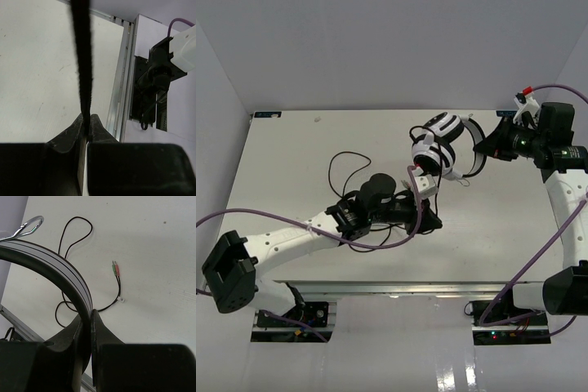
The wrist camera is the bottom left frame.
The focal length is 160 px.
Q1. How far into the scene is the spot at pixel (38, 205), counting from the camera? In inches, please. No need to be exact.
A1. about 29 in

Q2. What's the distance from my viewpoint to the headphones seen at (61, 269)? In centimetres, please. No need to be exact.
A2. about 11 cm

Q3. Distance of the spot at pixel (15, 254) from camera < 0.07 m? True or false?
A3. false

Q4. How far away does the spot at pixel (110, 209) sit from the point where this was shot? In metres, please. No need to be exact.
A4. about 0.51 m

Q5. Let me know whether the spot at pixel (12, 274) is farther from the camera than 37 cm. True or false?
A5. true

